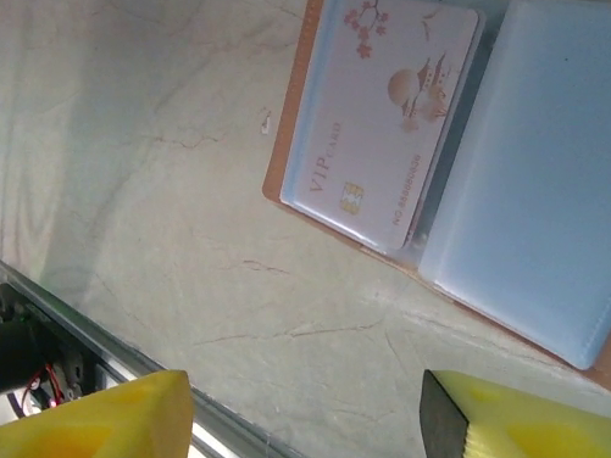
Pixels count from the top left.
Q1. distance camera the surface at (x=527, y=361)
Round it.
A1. about 17 cm

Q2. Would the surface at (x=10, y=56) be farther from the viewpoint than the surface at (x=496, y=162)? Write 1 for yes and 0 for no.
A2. 1

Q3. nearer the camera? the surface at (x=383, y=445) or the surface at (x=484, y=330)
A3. the surface at (x=484, y=330)

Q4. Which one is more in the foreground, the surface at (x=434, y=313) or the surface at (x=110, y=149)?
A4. the surface at (x=434, y=313)

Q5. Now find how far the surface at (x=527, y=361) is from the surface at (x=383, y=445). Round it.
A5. about 8 cm

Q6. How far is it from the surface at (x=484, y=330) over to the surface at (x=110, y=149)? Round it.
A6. about 27 cm

